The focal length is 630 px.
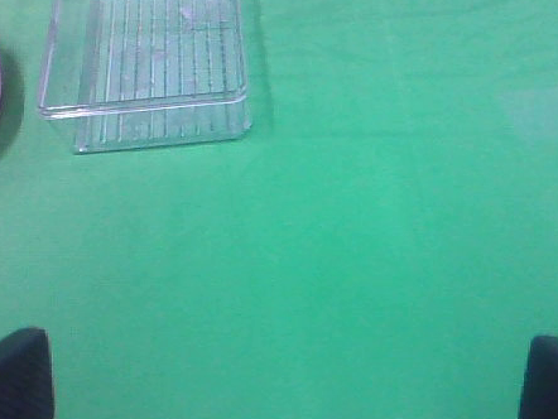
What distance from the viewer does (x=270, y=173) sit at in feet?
1.362

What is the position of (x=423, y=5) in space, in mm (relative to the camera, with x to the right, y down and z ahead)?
(115, -163, 505)

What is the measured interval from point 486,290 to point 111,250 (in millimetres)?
223

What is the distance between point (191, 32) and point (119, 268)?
212mm

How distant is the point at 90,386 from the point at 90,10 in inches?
12.21

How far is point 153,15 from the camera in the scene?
0.511m

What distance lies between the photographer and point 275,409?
0.328 m

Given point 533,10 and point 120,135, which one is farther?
point 533,10

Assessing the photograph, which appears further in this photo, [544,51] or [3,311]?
[544,51]

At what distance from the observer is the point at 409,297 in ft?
1.180

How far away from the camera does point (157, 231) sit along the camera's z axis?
1.290 feet

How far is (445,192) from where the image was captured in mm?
400

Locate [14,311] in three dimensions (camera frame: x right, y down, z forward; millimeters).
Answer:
(-151, 58, 367)

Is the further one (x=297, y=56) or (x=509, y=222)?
(x=297, y=56)

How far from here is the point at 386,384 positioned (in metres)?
0.332

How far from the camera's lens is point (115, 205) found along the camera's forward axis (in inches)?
16.00

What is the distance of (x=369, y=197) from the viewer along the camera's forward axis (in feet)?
1.314

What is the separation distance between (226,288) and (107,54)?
0.226 meters

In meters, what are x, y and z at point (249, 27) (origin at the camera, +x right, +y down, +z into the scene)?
(-0.023, -0.143, 0.499)

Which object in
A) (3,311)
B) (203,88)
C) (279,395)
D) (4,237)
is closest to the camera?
(279,395)

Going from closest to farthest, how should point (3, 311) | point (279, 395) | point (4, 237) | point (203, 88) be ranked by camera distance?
1. point (279, 395)
2. point (3, 311)
3. point (4, 237)
4. point (203, 88)

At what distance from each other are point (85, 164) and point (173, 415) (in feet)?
0.604

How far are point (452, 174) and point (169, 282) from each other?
0.629 feet
